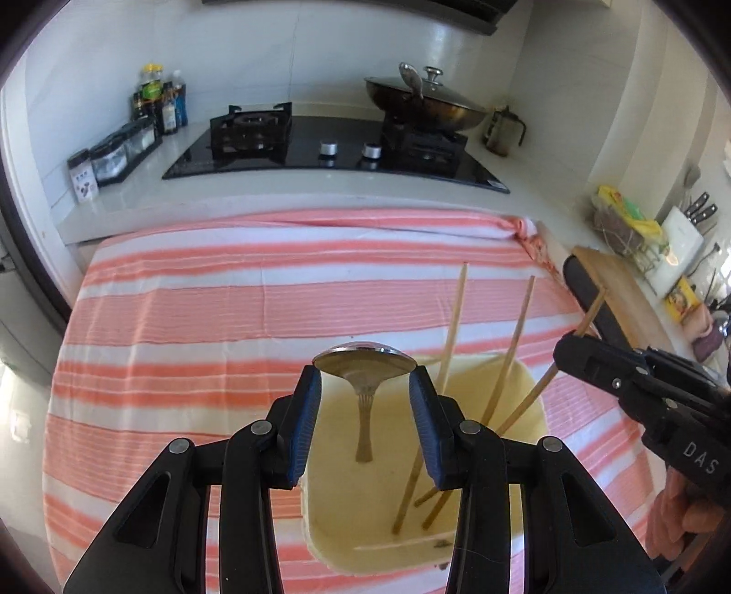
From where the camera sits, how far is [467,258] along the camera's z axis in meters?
0.45

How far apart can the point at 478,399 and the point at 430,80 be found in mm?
702

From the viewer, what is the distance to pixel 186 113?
0.62 m

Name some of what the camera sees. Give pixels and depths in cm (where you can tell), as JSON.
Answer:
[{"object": "metal spoon", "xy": [364, 366], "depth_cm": 12.4}, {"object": "black gas hob", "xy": [334, 146], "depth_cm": 47.8}, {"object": "cream utensil holder", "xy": [535, 411], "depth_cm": 15.9}, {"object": "pink-and-white striped cloth", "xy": [229, 311], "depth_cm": 30.8}, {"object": "lidded wok", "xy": [425, 105], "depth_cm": 46.7}, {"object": "wooden cutting board", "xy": [612, 293]}]

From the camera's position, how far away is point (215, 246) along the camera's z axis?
367mm

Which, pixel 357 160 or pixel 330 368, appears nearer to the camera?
pixel 330 368

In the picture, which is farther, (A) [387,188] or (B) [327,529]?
(A) [387,188]

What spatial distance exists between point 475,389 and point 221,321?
0.27 metres

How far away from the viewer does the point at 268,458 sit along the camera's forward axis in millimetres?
68

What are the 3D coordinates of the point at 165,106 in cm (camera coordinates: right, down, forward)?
(-56.9, -56.4, 51.0)

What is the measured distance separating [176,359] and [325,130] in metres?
0.64

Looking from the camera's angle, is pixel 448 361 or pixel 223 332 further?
pixel 223 332

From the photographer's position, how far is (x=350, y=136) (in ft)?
2.00

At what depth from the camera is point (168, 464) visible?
5.5 cm

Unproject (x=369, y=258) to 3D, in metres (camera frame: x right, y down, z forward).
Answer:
(0.009, -0.062, 0.401)

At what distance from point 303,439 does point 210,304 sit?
11.24 inches

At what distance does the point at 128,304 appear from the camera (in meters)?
0.28

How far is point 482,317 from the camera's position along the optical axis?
36.6cm
